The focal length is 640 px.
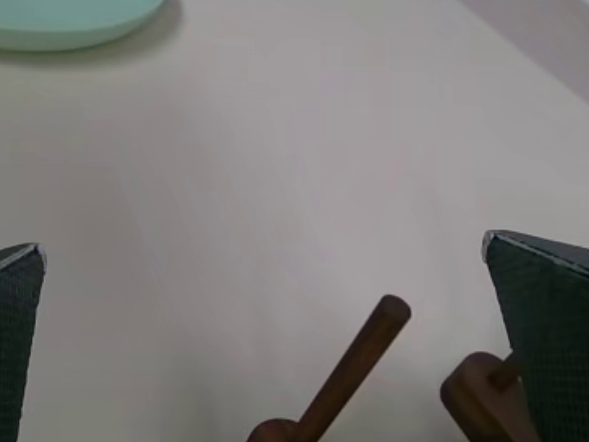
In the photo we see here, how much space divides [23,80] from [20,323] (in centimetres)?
26.8

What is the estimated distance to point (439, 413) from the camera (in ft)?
0.84

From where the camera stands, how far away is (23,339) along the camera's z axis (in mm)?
88

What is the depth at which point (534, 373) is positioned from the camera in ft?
0.31

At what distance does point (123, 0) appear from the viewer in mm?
408

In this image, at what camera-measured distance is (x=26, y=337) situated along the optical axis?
0.295ft

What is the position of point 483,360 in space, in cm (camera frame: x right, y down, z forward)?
(7.3, 5.5, 26.3)

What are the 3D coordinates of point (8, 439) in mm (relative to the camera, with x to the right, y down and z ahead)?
(-38, 29, 81)

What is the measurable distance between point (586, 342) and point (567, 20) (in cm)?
66.6

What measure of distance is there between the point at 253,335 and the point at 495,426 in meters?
0.10

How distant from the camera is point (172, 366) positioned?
23.2cm

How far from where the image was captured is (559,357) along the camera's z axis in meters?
0.09

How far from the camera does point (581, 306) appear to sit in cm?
8.1

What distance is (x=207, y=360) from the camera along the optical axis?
0.783 ft

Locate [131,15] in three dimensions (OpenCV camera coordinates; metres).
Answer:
(-0.103, -0.131, 0.396)
